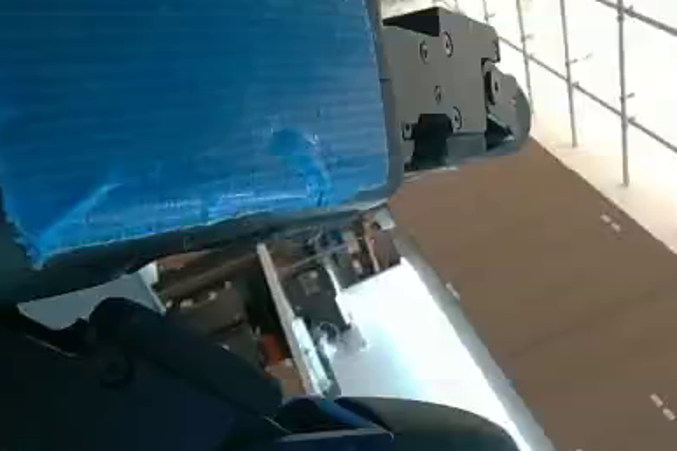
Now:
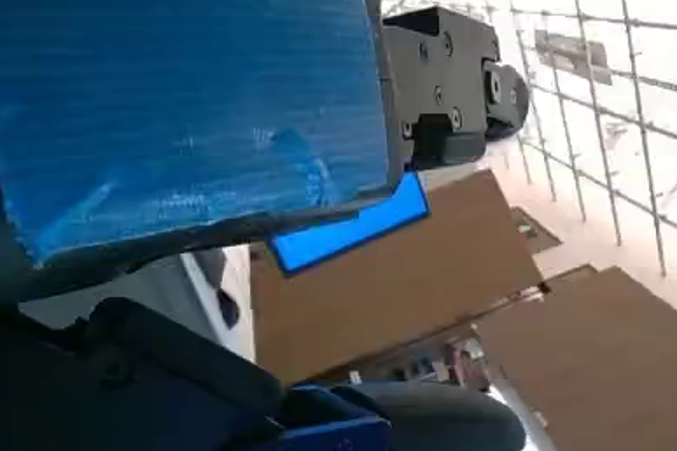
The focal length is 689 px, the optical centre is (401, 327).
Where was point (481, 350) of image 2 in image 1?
[393, 221]
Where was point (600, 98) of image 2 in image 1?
out of view
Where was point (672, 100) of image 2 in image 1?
out of view
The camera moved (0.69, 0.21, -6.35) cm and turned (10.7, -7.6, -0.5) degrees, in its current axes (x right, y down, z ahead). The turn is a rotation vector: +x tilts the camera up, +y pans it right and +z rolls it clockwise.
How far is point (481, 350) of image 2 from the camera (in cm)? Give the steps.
In image 1: (393, 221)
Lens distortion: small
Without the rotation = (393, 221) rotated by (-10.7, 7.6, 0.5) degrees = (485, 351)
Parallax in x = 485 - 481 = 4 px, too small to triangulate
Estimated depth: about 333.8 cm
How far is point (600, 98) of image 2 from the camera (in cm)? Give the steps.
In image 1: out of view, so can't triangulate
Estimated depth: about 415.8 cm
